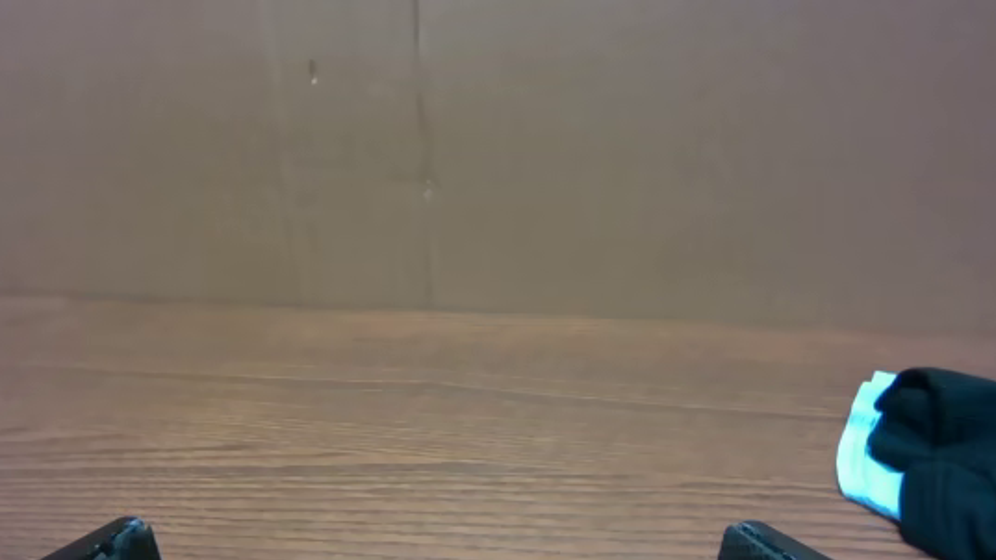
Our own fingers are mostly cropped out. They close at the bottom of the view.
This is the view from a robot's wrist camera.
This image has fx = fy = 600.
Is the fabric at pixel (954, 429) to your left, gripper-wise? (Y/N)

N.

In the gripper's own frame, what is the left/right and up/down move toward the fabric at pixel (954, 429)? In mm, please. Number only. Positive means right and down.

(331, 145)

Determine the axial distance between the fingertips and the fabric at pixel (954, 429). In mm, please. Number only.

253

